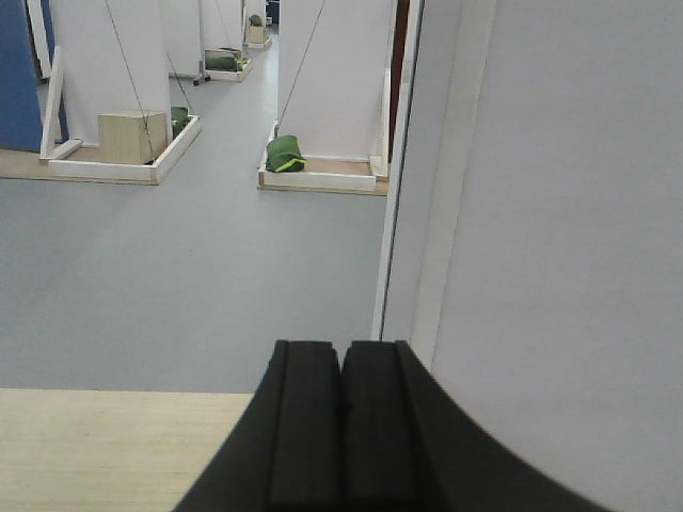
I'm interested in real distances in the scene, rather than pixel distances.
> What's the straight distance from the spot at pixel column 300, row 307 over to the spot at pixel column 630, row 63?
about 144 cm
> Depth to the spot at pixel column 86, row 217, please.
about 235 cm
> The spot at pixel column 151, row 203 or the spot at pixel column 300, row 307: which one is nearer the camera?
the spot at pixel column 300, row 307
